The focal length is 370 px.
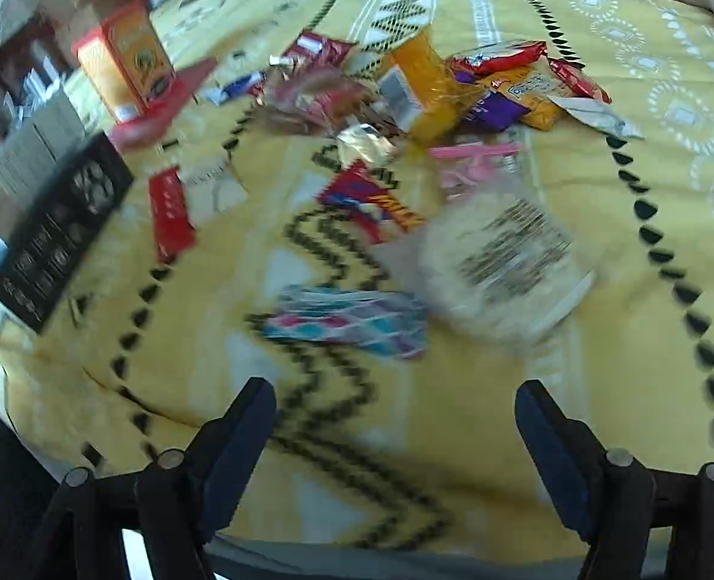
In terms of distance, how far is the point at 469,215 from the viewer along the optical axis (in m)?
0.167

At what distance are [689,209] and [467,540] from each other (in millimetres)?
238

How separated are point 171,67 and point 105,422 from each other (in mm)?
415

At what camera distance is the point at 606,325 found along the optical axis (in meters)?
0.142

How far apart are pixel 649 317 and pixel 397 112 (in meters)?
0.189

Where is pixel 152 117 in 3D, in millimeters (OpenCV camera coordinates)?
(-255, -206, 363)

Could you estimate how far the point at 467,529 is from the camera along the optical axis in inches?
4.90

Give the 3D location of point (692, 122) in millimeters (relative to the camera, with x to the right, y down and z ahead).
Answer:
(281, -145, 189)

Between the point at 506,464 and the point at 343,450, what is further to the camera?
the point at 343,450

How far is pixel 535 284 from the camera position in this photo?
14.6 centimetres

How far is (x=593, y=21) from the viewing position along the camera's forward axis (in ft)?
0.996

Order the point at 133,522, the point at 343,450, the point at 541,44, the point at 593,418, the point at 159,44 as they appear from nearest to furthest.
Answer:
1. the point at 133,522
2. the point at 593,418
3. the point at 343,450
4. the point at 541,44
5. the point at 159,44

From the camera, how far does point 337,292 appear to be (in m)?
0.186

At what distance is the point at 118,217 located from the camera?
293mm

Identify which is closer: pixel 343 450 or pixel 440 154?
pixel 343 450

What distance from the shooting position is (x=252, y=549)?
0.466ft

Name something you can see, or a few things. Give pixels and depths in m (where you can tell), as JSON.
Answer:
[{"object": "blue-pink patterned packet", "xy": [350, 322], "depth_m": 0.168}, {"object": "black box", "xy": [62, 229]}, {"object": "yellow patterned bedspread", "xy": [669, 223], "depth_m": 0.165}, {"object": "red-orange box", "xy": [125, 61], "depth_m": 0.295}]

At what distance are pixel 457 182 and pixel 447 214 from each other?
0.041m
